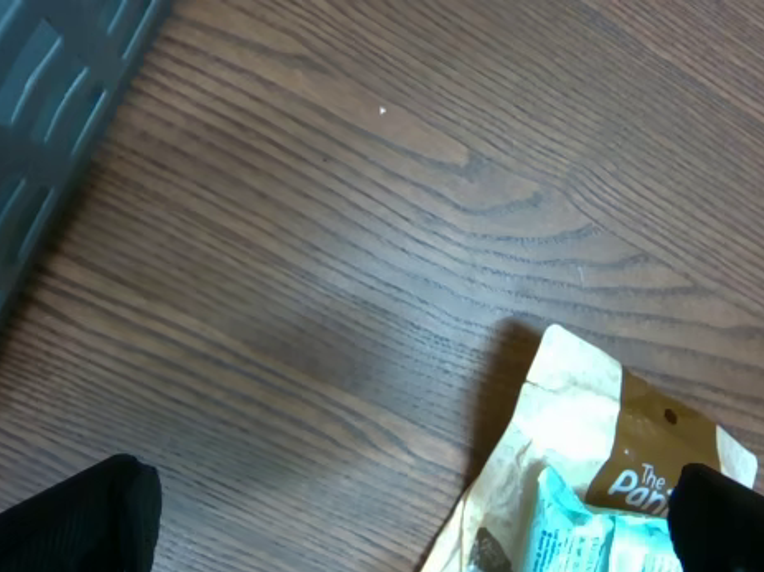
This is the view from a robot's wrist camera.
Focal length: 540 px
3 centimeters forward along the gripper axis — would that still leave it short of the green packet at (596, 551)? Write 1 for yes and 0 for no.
1
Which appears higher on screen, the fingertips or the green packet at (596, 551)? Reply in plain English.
In the image, the fingertips appear higher than the green packet at (596, 551).
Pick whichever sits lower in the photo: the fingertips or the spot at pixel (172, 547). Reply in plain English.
In the photo, the spot at pixel (172, 547) appears lower than the fingertips.
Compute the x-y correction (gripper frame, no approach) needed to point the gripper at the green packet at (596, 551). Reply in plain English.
To center the green packet at (596, 551) on the tool axis, the gripper moves 7.0 centimeters to the right and 9.9 centimeters down.
